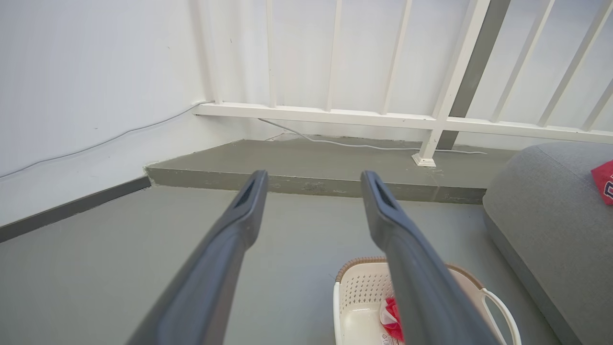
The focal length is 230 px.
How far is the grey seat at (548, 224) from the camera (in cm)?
51.4
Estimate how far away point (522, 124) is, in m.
0.819
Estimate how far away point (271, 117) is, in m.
0.821
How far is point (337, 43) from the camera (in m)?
0.687
